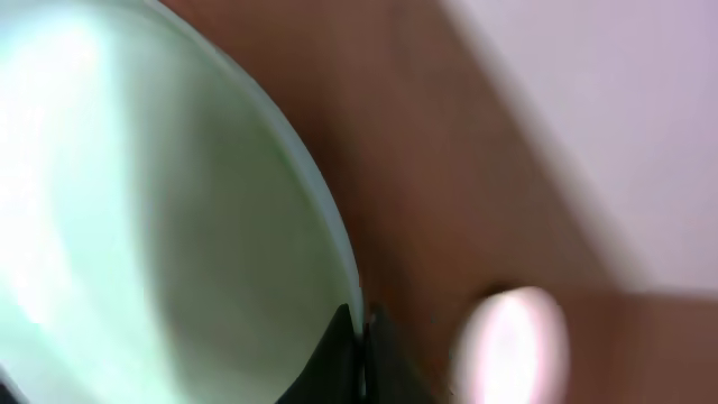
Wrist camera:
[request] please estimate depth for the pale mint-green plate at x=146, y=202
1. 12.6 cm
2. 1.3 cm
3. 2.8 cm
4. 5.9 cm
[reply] 1. 12.6 cm
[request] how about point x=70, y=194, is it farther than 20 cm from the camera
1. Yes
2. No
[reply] 2. No
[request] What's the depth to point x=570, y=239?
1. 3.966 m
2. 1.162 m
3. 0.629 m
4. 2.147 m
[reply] 3. 0.629 m
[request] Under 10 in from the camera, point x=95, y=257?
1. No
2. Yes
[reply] 2. Yes
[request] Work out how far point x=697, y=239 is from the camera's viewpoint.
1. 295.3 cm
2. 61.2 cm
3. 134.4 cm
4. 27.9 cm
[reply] 2. 61.2 cm
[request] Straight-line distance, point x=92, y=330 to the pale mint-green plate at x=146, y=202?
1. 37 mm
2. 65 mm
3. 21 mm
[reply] 2. 65 mm
